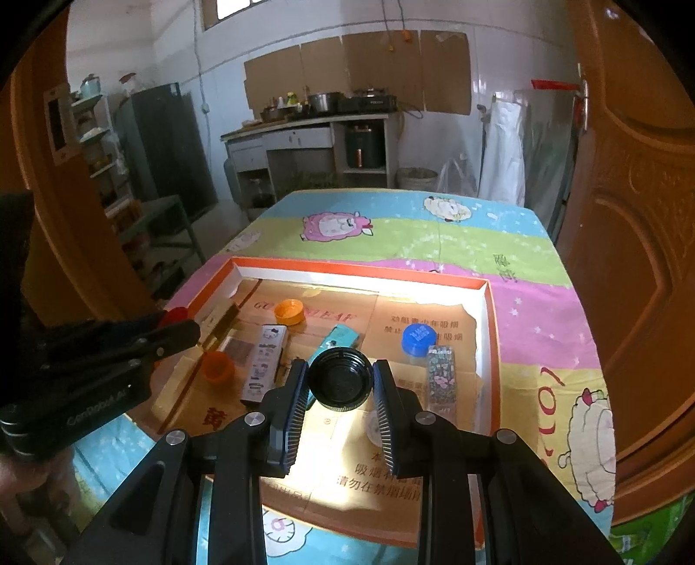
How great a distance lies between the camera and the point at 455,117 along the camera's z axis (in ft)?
4.66

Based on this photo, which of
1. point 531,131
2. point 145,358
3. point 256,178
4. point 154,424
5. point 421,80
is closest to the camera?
point 145,358

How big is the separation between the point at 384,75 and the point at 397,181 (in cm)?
82.6

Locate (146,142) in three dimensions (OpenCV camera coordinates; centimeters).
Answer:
(-169.8, -134.4, 156.3)

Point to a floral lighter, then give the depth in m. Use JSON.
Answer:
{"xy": [441, 381], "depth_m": 0.174}

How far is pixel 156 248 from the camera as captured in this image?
5.761ft

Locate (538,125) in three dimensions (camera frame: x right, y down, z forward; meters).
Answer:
(1.291, -1.137, 1.130)

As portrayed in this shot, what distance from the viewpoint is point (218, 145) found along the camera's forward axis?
214.2 cm

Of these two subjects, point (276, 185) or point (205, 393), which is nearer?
point (205, 393)

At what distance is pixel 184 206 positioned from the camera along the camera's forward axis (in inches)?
88.38

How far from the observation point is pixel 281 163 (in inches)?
67.37

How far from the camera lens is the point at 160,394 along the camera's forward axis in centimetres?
20.8

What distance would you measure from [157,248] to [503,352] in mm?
2302

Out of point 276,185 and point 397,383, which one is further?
point 276,185

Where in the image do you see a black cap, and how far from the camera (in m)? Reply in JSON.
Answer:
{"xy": [340, 384], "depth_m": 0.118}

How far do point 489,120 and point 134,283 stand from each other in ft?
4.81

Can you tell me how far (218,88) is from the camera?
5.614 feet

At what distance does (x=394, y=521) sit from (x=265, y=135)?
1875 millimetres

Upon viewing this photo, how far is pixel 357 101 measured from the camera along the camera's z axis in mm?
1193
